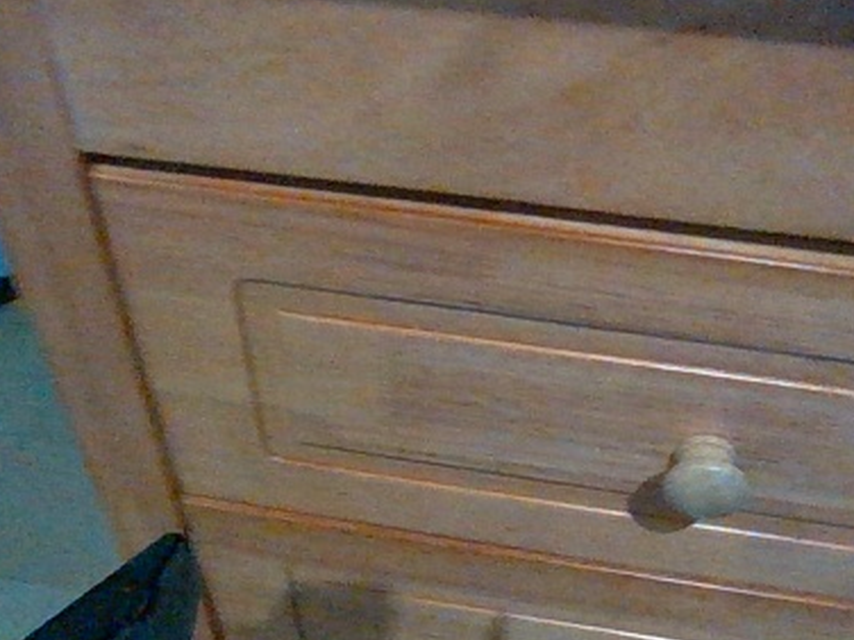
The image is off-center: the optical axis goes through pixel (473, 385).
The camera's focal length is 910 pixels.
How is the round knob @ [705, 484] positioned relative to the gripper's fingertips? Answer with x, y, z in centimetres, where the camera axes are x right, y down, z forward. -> (5.8, 0.7, 15.9)
